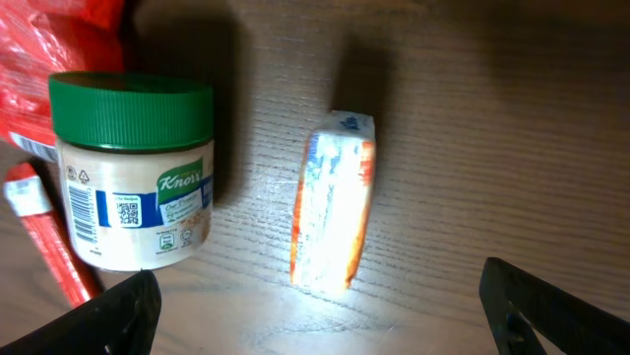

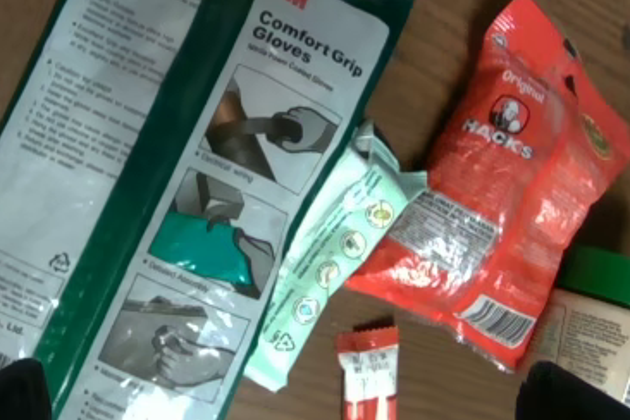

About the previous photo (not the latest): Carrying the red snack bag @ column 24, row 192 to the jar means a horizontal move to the right in the frame.
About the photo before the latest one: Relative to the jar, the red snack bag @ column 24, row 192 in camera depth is farther.
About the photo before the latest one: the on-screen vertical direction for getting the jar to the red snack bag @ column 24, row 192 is down
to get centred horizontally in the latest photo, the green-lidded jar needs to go left.
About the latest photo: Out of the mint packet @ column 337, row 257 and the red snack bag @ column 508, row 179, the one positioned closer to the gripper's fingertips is the mint packet.
